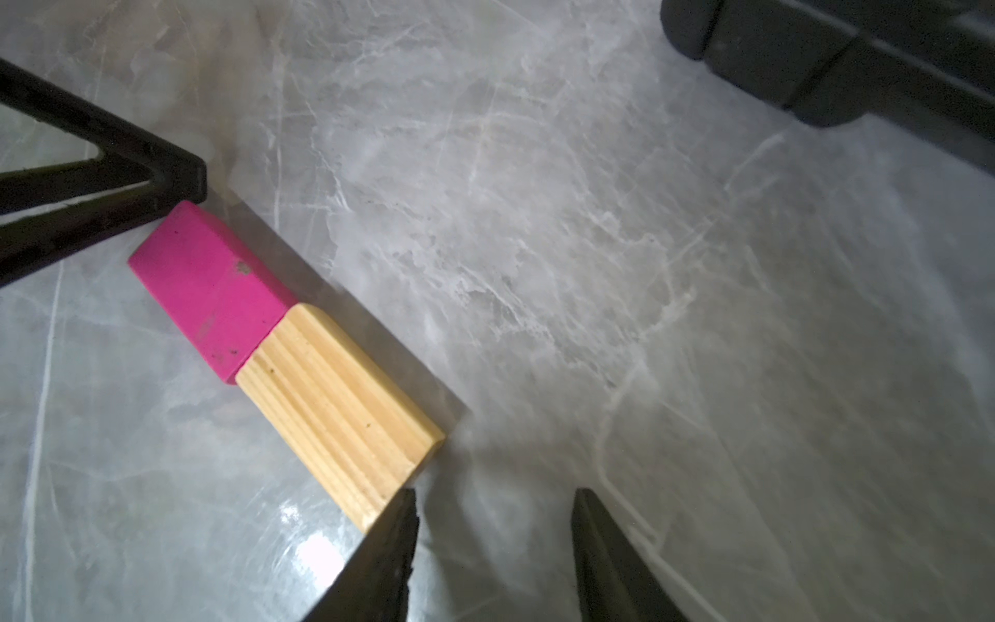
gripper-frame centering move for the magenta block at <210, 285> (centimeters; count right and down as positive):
-9.3, -4.4
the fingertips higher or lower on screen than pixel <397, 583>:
higher
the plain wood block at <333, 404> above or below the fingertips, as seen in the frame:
above
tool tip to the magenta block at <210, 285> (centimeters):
11.0
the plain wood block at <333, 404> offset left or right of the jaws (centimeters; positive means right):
-4.7
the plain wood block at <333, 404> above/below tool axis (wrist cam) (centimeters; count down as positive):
-2.1
